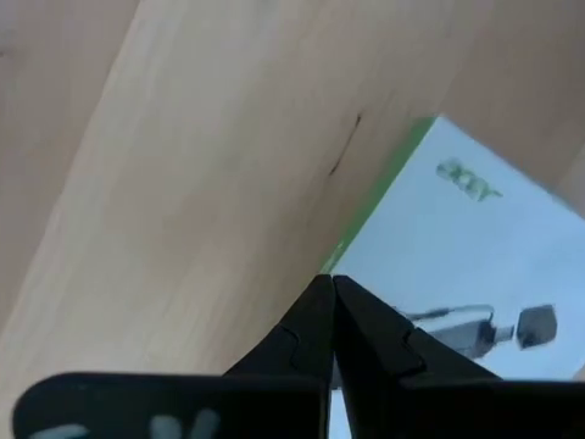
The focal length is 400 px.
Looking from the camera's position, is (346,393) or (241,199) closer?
(346,393)

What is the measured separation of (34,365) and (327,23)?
0.146 m

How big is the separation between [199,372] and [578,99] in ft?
0.493

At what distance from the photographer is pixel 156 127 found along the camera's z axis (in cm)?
11.9

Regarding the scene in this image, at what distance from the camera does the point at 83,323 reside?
12.9cm

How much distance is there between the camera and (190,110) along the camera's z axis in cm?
11.9

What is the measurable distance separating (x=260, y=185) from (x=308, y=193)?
15mm

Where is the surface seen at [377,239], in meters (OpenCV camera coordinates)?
(0.025, 0.006, 0.115)

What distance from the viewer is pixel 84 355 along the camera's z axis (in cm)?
13.1

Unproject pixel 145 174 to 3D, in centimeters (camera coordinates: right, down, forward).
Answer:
(-4.6, -1.4, 12.2)

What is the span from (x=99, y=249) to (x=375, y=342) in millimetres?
96

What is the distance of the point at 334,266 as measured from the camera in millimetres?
126

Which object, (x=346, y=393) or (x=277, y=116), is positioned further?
(x=277, y=116)

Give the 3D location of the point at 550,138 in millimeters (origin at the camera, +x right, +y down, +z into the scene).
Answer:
(81, -25, 125)

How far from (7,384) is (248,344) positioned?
0.085 meters

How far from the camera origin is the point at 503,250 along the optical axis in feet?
0.376

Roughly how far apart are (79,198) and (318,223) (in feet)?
0.249

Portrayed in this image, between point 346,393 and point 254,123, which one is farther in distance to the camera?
point 254,123

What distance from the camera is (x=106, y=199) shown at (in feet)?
0.402

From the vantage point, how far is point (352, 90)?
120 mm

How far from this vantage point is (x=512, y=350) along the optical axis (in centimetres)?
12.0
